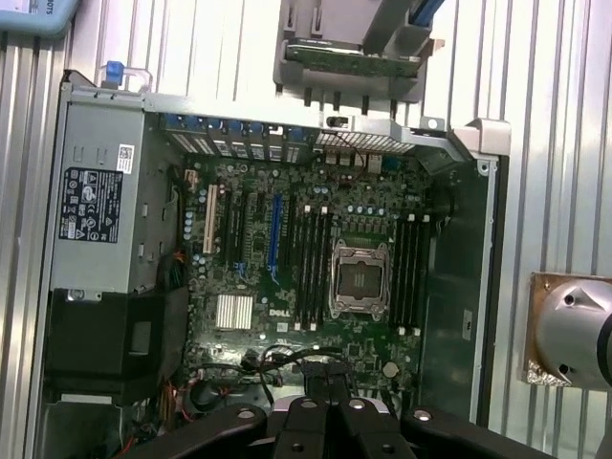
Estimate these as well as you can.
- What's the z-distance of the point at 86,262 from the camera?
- 32.9cm
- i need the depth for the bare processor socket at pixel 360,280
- 49.3cm
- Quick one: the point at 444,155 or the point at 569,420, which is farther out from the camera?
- the point at 569,420
